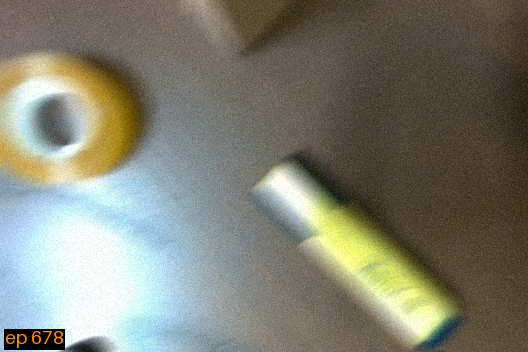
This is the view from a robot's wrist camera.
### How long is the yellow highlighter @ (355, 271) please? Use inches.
It comes to about 4.5 inches.

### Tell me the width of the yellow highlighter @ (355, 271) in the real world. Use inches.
Around 1.0 inches across.

